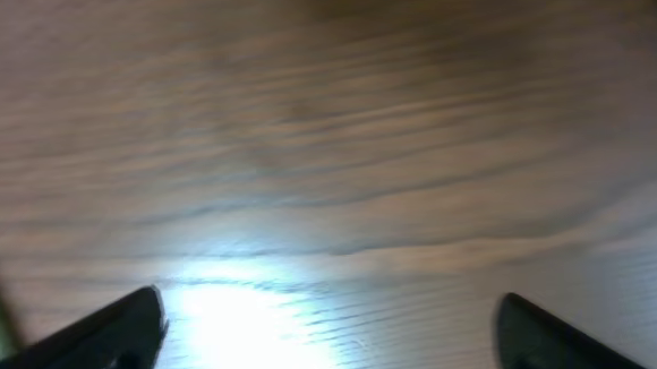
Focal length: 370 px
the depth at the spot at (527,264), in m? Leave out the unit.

0.186

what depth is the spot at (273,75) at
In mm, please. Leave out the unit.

166

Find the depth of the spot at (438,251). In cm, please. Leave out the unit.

18.4

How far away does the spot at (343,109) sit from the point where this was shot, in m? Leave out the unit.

0.170

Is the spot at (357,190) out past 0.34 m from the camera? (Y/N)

N

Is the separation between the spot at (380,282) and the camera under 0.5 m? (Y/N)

Y

